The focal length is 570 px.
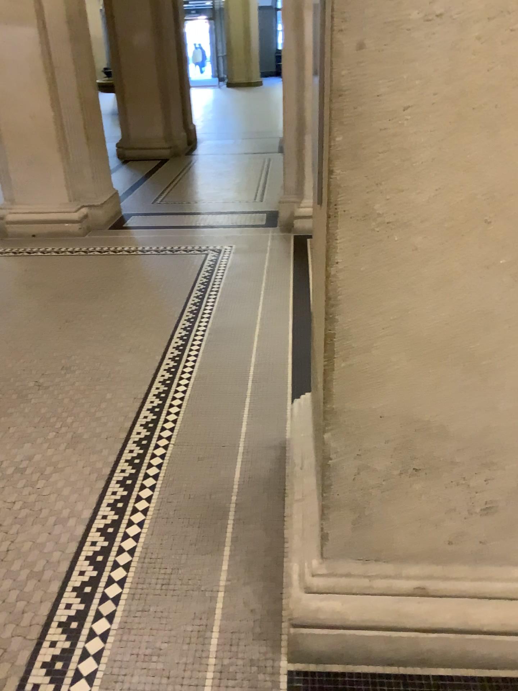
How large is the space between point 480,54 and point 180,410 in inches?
80.7

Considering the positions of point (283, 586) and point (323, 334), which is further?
point (283, 586)

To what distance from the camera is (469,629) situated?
4.87 feet

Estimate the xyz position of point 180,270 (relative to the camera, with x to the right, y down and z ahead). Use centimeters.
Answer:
(-59, -52, 437)

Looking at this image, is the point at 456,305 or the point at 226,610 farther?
the point at 226,610

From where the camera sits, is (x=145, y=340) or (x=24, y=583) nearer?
(x=24, y=583)

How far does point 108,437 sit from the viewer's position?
98.9 inches

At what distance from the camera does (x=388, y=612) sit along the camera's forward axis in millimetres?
1493

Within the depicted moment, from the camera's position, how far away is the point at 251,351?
3199 millimetres

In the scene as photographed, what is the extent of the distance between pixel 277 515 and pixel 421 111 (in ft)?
4.92

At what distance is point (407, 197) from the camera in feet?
3.55

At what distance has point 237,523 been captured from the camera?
2029 millimetres

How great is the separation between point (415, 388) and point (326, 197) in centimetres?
47

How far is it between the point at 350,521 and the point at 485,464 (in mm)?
363

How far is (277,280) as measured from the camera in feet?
13.4

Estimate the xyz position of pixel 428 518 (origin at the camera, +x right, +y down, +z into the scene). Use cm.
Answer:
(43, 45, 144)

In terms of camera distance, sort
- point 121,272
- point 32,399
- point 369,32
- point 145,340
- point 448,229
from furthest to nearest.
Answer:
point 121,272 → point 145,340 → point 32,399 → point 448,229 → point 369,32

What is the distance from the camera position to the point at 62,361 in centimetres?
315

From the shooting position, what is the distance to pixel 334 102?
3.38 ft

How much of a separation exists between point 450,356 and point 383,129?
0.50 metres

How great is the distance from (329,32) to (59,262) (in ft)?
13.4

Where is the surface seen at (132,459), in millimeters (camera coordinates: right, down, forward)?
(-522, 502, 2373)

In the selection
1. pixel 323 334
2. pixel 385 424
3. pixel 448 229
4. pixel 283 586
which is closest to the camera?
pixel 448 229
